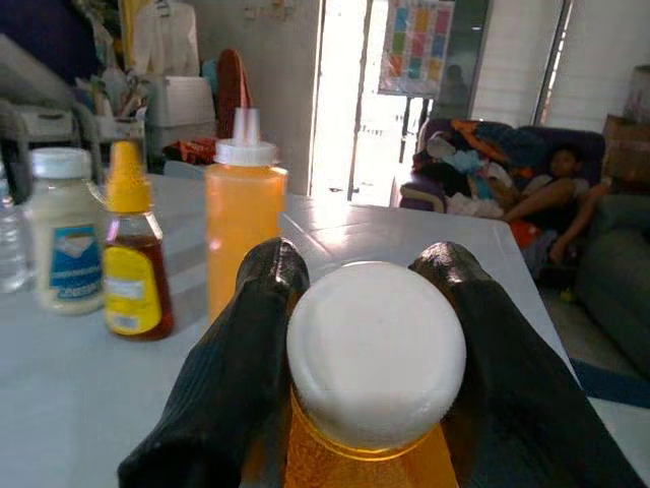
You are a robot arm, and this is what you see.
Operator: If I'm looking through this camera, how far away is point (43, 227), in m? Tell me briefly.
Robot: From the lens, point (43, 227) is about 0.305 metres away.
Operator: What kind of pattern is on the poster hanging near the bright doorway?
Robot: It has a grid of colourful blocks on a pale background.
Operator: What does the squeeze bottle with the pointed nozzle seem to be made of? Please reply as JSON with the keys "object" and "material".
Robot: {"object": "squeeze bottle", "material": "plastic"}
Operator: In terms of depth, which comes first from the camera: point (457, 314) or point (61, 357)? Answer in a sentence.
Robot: Of point (457, 314) and point (61, 357), the camera is closer to point (457, 314).
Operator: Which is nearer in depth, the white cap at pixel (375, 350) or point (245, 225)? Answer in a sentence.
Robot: Of the two, the white cap at pixel (375, 350) and point (245, 225), the one nearest the camera is the white cap at pixel (375, 350).
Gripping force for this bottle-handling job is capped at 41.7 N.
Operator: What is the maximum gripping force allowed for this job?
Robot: 41.7 N
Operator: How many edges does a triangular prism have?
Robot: A triangular prism has nine edges.
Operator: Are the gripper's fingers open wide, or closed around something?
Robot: Closed around a white-capped container
